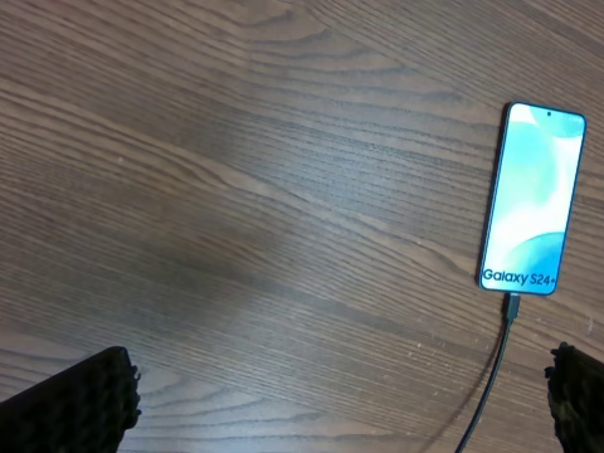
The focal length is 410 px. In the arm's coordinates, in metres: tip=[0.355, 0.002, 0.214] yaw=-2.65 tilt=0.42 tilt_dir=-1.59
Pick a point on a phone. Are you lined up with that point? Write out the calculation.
Phone: at (545, 130)
Spot straight below the gripper: (267, 244)
Offset right in the picture ≈ 0.227 m
Offset up in the picture ≈ 0.093 m
Picture right, in the arm's axes = (cos(yaw), sin(yaw)) = (cos(-2.65), sin(-2.65)) = (-0.882, -0.472)
Picture up, in the arm's axes = (-sin(yaw), cos(yaw)) = (0.472, -0.882)
Move = offset right × picture right + offset up × picture up = 0.227 × (-0.882, -0.472) + 0.093 × (0.472, -0.882) = (-0.156, -0.189) m
New position = tip + move = (0.355, 0.002) + (-0.156, -0.189) = (0.199, -0.187) m
Length of the move = √((-0.156)² + (-0.189)²) = 0.245 m
Lined up (within 0.02 m)? 0.245 ≥ 0.02, so no
